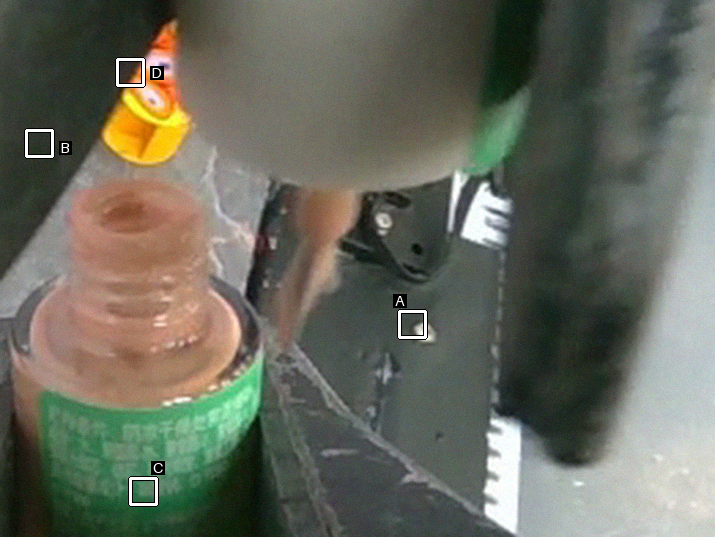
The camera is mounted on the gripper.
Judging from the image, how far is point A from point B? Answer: About 48.4 centimeters
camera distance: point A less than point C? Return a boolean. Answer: False
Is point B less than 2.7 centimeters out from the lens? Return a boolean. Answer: False
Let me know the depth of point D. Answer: About 6.9 centimeters
